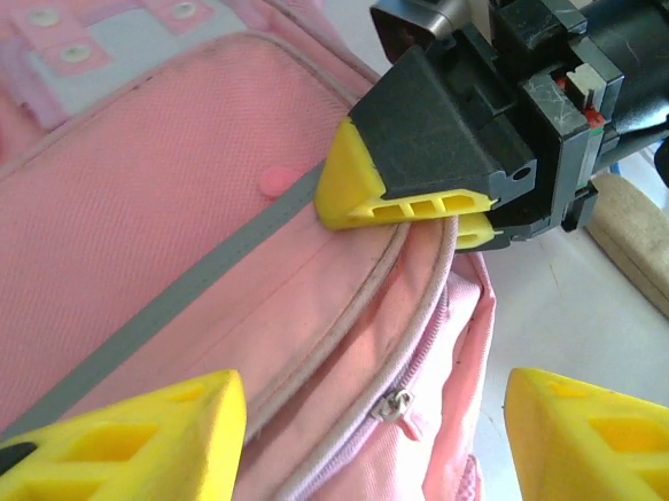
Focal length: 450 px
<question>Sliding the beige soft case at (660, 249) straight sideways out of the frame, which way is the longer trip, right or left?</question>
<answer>left</answer>
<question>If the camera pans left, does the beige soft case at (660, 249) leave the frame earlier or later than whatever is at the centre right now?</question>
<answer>earlier</answer>
